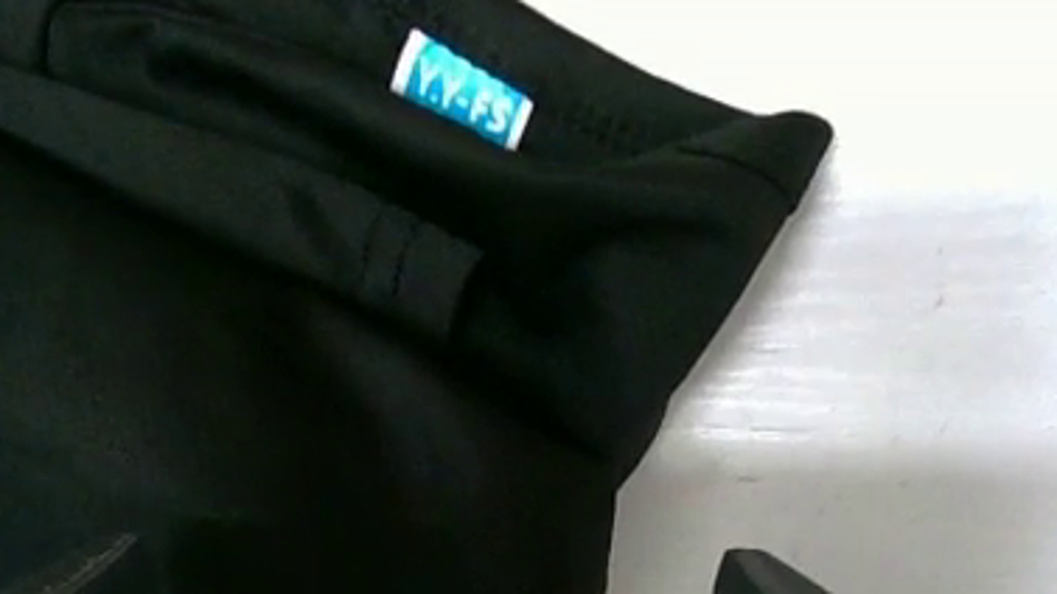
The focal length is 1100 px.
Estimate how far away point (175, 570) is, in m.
0.188
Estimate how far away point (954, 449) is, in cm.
18.1
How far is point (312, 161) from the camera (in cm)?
19.7
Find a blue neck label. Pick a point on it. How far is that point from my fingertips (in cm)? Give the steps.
Where the fingertips would meet: at (430, 579), depth ≈ 14.9 cm
Blue neck label: at (464, 102), depth ≈ 19.0 cm
Forward = object depth - fingertip depth = 19.0 - 14.9 = 4.1 cm
Right of the fingertips ≈ 0.4 cm
Down from the fingertips ≈ -7.8 cm
Total distance = √(forward² + right² + down²) = √(4.1² + 0.4² + (-7.8)²) = 8.8 cm
